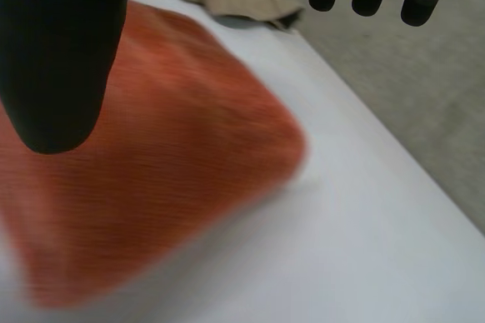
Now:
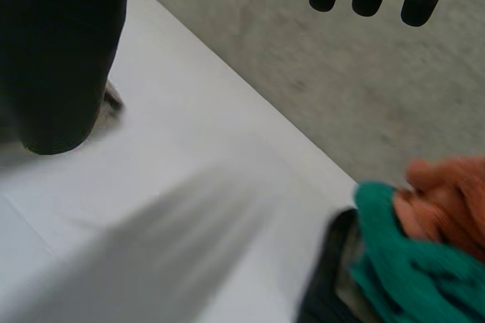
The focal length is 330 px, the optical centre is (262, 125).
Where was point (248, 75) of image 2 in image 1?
[447, 183]
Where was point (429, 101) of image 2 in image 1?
out of view
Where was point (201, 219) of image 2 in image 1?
out of view
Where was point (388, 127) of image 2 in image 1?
out of view
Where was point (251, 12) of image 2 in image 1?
[463, 110]
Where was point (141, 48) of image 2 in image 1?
[351, 153]
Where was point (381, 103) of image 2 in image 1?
out of view
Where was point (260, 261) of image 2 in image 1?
out of view
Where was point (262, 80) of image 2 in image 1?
[467, 193]
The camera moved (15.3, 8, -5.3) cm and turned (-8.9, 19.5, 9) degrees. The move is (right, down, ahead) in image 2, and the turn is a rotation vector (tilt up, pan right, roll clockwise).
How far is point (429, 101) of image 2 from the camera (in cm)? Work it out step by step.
Match in image 1: out of view, so can't triangulate
Depth ≈ 61.4 cm
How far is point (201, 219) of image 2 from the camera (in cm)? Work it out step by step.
Match in image 1: out of view, so can't triangulate
Depth ≈ 31.6 cm
